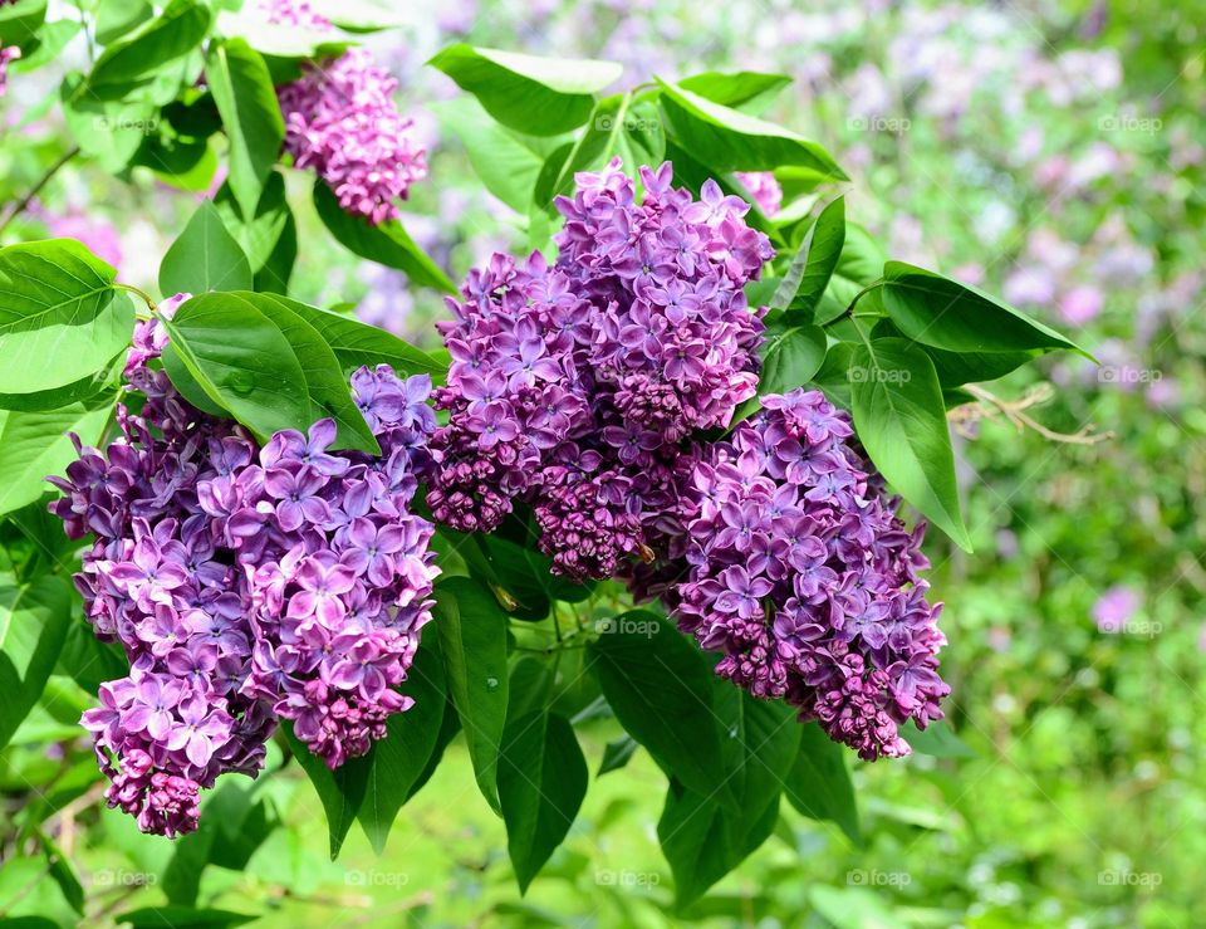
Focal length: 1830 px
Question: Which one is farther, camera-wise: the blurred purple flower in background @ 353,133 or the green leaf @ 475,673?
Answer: The more distant is the blurred purple flower in background.

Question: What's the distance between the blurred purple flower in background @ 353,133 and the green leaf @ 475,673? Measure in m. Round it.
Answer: Best guess: 0.25 meters.

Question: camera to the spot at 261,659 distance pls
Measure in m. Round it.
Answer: Around 0.49 meters.

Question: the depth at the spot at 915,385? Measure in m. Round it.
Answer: Maybe 0.55 meters.

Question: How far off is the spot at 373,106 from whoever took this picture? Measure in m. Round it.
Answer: That's 0.69 meters.

